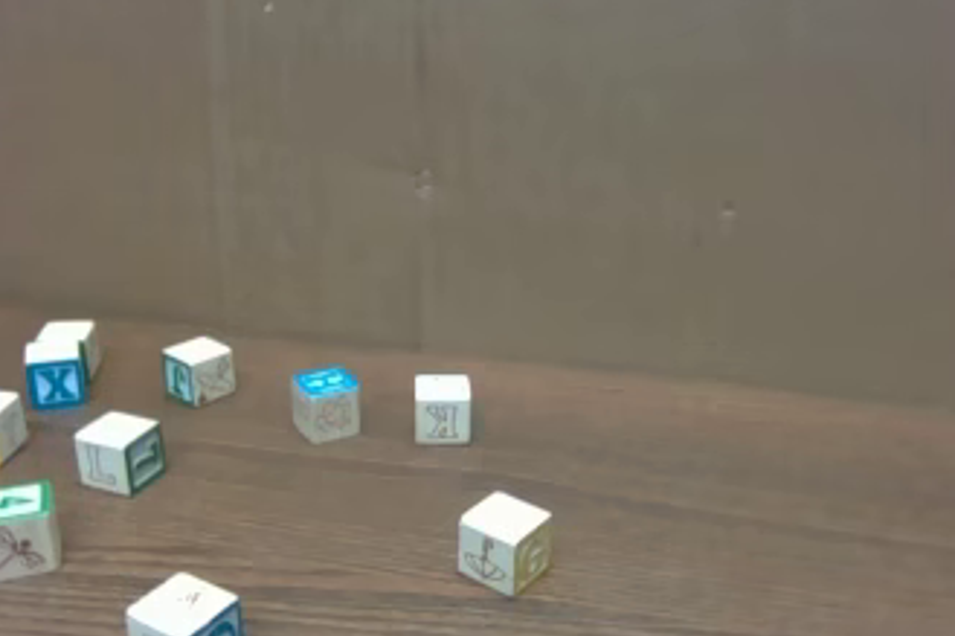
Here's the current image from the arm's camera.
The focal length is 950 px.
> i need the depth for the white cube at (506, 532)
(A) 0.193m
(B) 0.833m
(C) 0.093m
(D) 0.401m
(D) 0.401m
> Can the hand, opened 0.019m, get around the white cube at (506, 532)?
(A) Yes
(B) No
(B) No
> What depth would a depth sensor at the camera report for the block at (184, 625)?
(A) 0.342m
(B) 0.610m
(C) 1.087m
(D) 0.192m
(A) 0.342m
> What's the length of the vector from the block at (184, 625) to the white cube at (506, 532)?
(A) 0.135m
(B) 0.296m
(A) 0.135m
